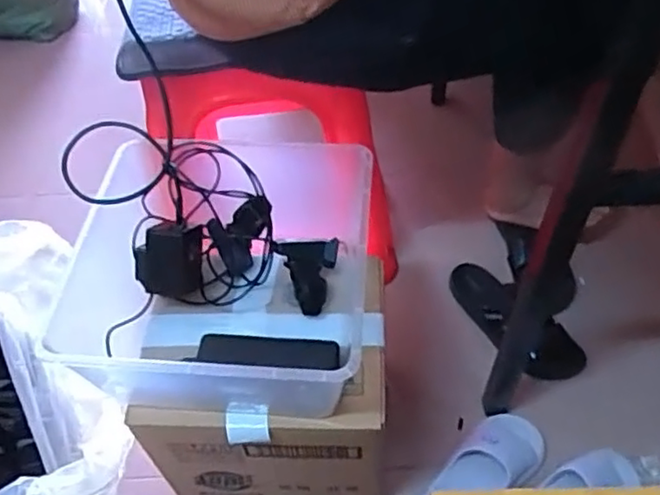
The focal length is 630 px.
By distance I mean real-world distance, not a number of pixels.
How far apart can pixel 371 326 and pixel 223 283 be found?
0.626ft

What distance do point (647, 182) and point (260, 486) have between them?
0.59m

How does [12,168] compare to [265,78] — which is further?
[12,168]

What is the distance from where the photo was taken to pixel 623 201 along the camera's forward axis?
0.59 m

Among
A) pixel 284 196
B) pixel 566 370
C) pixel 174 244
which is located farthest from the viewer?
pixel 566 370

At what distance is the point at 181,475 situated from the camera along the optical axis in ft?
2.62

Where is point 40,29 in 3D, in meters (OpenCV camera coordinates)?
(-0.796, -0.598, 1.724)

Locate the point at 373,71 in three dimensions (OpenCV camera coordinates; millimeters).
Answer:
(53, -213, 760)

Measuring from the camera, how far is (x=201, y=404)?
685mm

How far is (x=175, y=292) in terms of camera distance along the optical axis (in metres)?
0.74

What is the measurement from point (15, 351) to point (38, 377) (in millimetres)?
49

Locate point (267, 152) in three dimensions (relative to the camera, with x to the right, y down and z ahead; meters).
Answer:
(-0.074, -0.114, 0.750)

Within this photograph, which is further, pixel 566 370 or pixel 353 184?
pixel 566 370

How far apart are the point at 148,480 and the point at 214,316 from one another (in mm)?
349

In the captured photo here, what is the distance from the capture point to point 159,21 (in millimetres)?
854

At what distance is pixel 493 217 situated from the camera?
1.16 m

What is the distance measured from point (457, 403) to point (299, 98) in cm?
53.4

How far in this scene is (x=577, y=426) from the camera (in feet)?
3.25

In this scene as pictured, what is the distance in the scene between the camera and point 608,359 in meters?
1.04

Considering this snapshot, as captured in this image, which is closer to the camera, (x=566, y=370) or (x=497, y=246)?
(x=566, y=370)

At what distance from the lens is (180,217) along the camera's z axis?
73.1 centimetres

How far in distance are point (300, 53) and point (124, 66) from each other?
0.25 metres

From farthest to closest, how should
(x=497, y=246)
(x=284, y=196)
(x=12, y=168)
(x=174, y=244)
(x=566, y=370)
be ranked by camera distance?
(x=12, y=168), (x=497, y=246), (x=566, y=370), (x=284, y=196), (x=174, y=244)
